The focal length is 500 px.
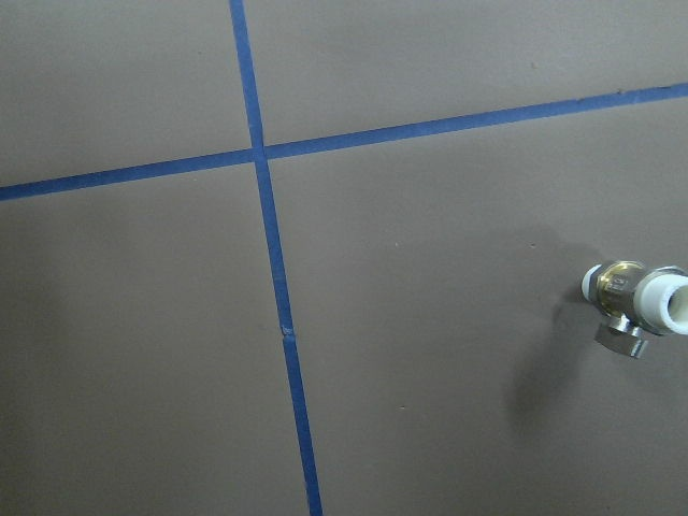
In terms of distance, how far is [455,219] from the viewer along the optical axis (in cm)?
36.9

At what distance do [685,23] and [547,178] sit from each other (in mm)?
149

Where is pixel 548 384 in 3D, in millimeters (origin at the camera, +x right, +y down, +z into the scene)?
(153, 93, 375)

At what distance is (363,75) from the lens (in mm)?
363

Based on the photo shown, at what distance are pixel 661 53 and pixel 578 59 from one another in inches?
2.37

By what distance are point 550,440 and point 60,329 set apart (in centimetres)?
37.9

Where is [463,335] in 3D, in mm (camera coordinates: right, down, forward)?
(89, 56, 374)

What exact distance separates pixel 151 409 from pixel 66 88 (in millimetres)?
246

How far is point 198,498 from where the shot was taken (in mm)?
383

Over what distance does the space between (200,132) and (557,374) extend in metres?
0.320

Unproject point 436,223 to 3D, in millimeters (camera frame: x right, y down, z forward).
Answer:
(68, -28, 369)

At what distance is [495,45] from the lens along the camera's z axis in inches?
14.21

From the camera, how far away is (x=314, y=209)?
369 millimetres

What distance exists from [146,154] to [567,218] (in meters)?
0.313

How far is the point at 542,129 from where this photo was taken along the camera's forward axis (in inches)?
14.33

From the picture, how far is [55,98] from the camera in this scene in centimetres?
36.6

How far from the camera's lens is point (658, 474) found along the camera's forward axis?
0.378m

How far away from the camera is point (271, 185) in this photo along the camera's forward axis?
369 mm
